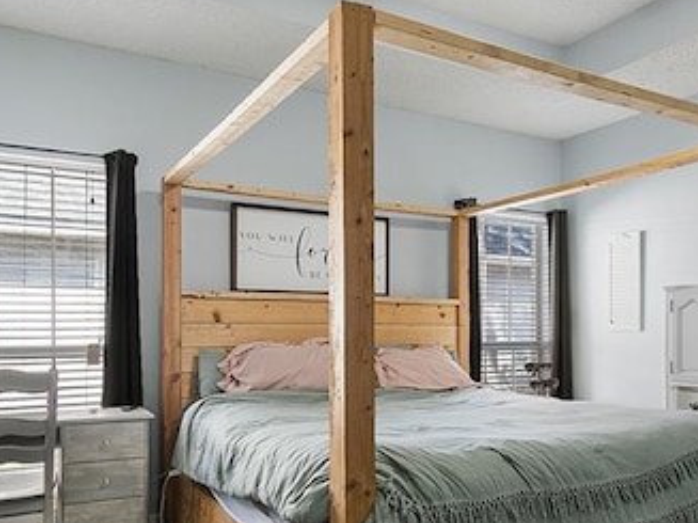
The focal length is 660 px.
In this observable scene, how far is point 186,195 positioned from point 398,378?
1.62 metres

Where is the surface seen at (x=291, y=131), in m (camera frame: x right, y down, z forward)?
(-0.36, -0.80, 4.26)

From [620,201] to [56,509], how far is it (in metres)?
4.12

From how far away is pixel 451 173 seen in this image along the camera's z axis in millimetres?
4856

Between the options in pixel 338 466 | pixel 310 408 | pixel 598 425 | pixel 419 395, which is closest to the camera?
pixel 338 466

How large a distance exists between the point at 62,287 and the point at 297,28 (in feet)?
6.01

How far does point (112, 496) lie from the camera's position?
2989mm

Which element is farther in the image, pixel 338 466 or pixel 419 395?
pixel 419 395

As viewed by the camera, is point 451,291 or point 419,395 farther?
point 451,291

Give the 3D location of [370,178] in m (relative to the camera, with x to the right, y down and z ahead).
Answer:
(0.06, -0.21, 1.74)

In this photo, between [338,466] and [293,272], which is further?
[293,272]

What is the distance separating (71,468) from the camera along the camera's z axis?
9.63 ft

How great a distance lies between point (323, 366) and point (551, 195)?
5.16ft

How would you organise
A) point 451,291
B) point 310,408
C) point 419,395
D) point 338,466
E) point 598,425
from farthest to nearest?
point 451,291 > point 419,395 > point 310,408 > point 598,425 > point 338,466

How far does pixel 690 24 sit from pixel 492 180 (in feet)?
5.89

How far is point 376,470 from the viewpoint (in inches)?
68.1

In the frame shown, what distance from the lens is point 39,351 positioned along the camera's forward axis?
3.48 m

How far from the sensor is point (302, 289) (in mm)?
4107

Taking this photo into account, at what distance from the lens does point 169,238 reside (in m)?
3.58

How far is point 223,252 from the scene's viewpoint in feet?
13.0

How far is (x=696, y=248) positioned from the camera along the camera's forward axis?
14.0 feet

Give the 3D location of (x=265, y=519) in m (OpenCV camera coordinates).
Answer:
(-0.28, 0.87, 2.15)

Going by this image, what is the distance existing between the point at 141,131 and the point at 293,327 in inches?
54.9
